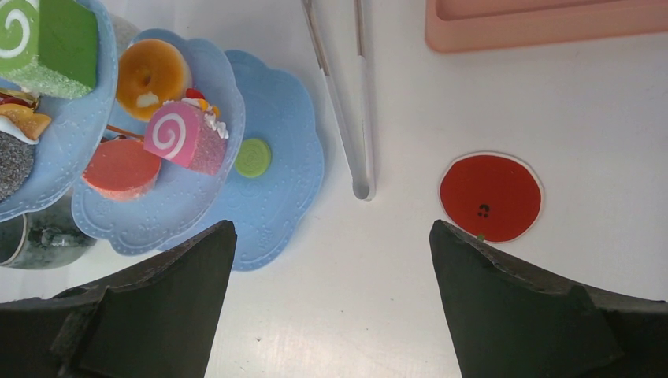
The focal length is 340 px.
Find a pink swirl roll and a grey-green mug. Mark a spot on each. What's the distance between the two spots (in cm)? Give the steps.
Pink swirl roll: pixel (182, 139), depth ≈ 25.3 cm
Grey-green mug: pixel (45, 242), depth ≈ 38.0 cm
Difference across the image ≈ 23.6 cm
Depth difference = 38.0 - 25.3 = 12.7 cm
Distance = √(difference across the image² + depth difference²) = √(23.6² + 12.7²) = 26.8 cm
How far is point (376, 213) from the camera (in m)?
0.340
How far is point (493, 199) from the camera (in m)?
0.306
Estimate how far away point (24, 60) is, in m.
0.175
